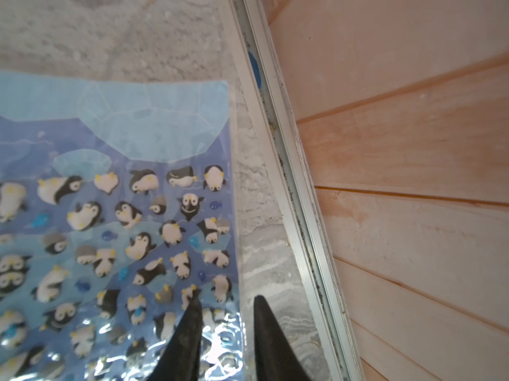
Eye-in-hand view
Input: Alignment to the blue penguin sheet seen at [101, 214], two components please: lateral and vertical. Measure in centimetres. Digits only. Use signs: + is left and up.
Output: 5.1, 4.1
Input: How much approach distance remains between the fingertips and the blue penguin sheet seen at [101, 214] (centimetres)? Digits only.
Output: 0.8
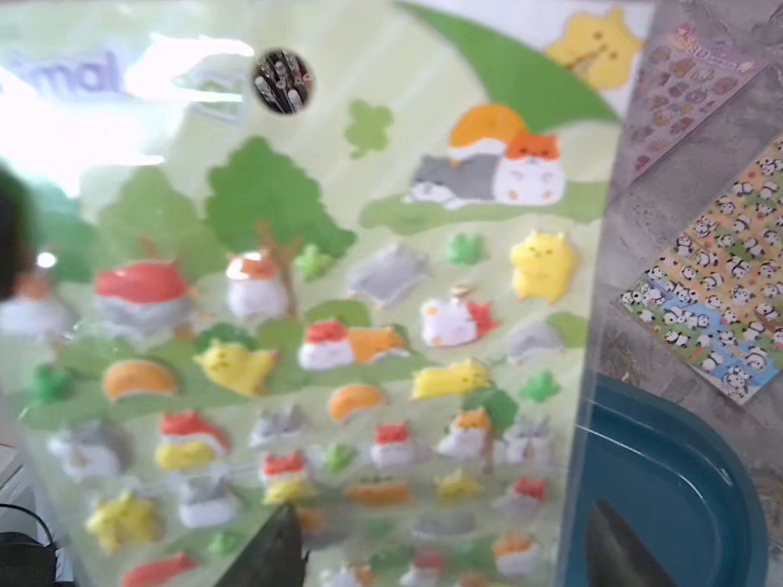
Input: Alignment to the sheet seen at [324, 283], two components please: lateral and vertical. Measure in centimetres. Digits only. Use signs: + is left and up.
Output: 1.9, 5.3
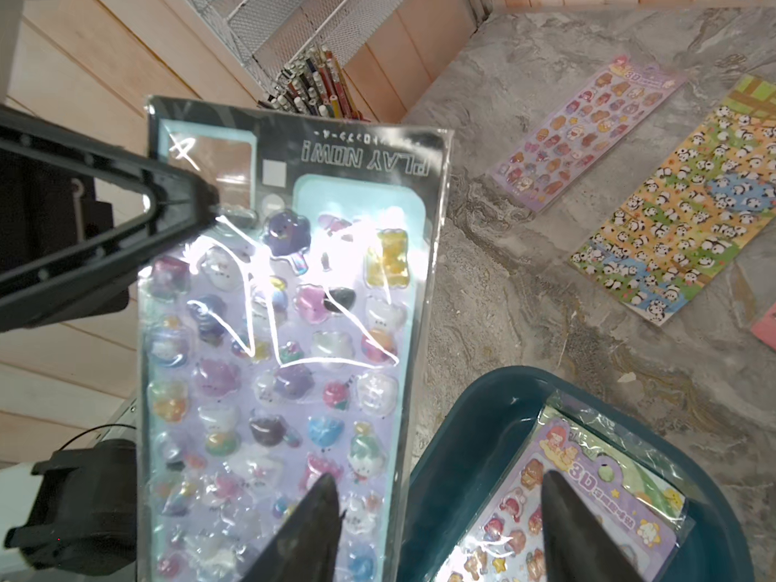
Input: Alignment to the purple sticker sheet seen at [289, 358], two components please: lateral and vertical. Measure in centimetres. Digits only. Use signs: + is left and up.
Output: 5.0, 1.4
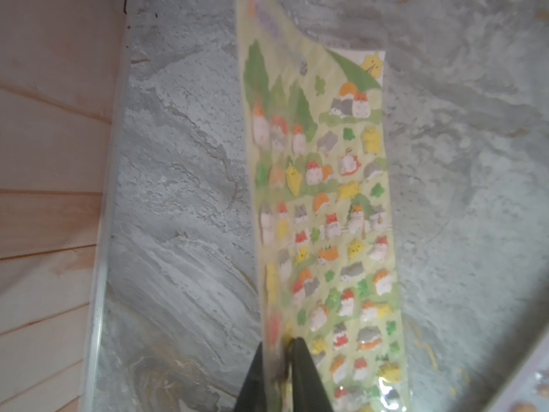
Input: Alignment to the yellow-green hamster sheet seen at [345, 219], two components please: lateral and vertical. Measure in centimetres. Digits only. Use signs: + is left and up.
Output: -3.2, 3.2
